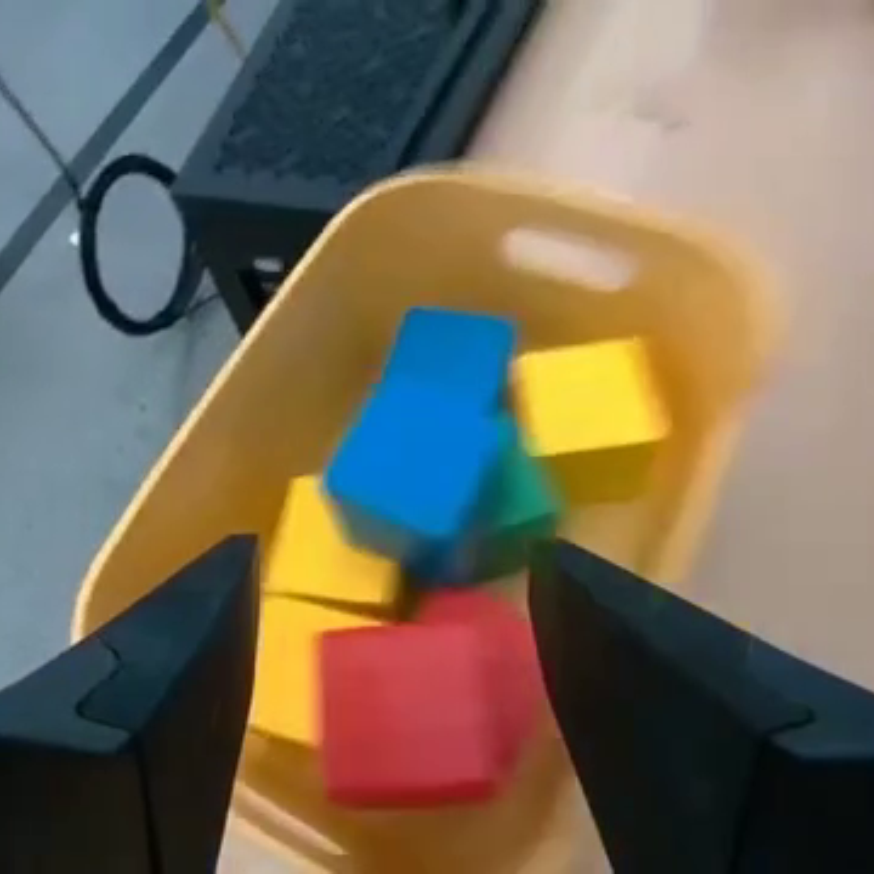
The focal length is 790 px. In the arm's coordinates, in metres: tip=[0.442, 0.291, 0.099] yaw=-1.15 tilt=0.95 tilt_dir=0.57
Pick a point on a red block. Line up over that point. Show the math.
Red block: pixel (411, 736)
Going straight down, the gripper lands at: (425, 651)
Gap right in the image ≈ -0.003 m
Gap up in the image ≈ -0.013 m
Image right, in the arm's axes = (cos(yaw), sin(yaw)) = (cos(-1.15), sin(-1.15)) = (0.408, -0.913)
Image up, in the arm's axes = (-sin(yaw), cos(yaw)) = (0.913, 0.408)
Move = gap right × image right + gap up × image up = -0.003 × (0.408, -0.913) + (-0.013) × (0.913, 0.408) = (-0.013, -0.003) m
Target = tip + move = (0.442, 0.291) + (-0.013, -0.003) = (0.429, 0.288) m
Distance to move = √((-0.013)² + (-0.003)²) = 0.013 m
Lined up already (within 0.02 m)? 0.013 < 0.02, so yes
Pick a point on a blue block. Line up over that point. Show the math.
Blue block: pixel (455, 343)
Going straight down, the gripper lands at: (425, 651)
Gap right in the image ≈ 0.011 m
Gap up in the image ≈ 0.086 m
Image right, in the arm's axes = (cos(yaw), sin(yaw)) = (cos(-1.15), sin(-1.15)) = (0.408, -0.913)
Image up, in the arm's axes = (-sin(yaw), cos(yaw)) = (0.913, 0.408)
Move = gap right × image right + gap up × image up = 0.011 × (0.408, -0.913) + 0.086 × (0.913, 0.408) = (0.083, 0.025) m
Target = tip + move = (0.442, 0.291) + (0.083, 0.025) = (0.525, 0.316) m
Distance to move = √(0.083² + 0.025²) = 0.087 m
Lined up already (within 0.02 m)? 0.087 ≥ 0.02, so no
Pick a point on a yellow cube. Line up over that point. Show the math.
Yellow cube: pixel (583, 389)
Going straight down, the gripper lands at: (425, 651)
Gap right in the image ≈ 0.040 m
Gap up in the image ≈ 0.069 m
Image right, in the arm's axes = (cos(yaw), sin(yaw)) = (cos(-1.15), sin(-1.15)) = (0.408, -0.913)
Image up, in the arm's axes = (-sin(yaw), cos(yaw)) = (0.913, 0.408)
Move = gap right × image right + gap up × image up = 0.040 × (0.408, -0.913) + 0.069 × (0.913, 0.408) = (0.079, -0.008) m
Target = tip + move = (0.442, 0.291) + (0.079, -0.008) = (0.521, 0.283) m
Distance to move = √(0.079² + (-0.008)²) = 0.079 m
Lined up already (within 0.02 m)? 0.079 ≥ 0.02, so no
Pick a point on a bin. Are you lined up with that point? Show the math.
Bin: pixel (520, 251)
Going straight down, the gripper lands at: (425, 651)
Gap right in the image ≈ 0.030 m
Gap up in the image ≈ 0.108 m
Image right, in the arm's axes = (cos(yaw), sin(yaw)) = (cos(-1.15), sin(-1.15)) = (0.408, -0.913)
Image up, in the arm's axes = (-sin(yaw), cos(yaw)) = (0.913, 0.408)
Move = gap right × image right + gap up × image up = 0.030 × (0.408, -0.913) + 0.108 × (0.913, 0.408) = (0.111, 0.017) m
Target = tip + move = (0.442, 0.291) + (0.111, 0.017) = (0.553, 0.308) m
Distance to move = √(0.111² + 0.017²) = 0.112 m
Lined up (within 0.02 m)? 0.112 ≥ 0.02, so no
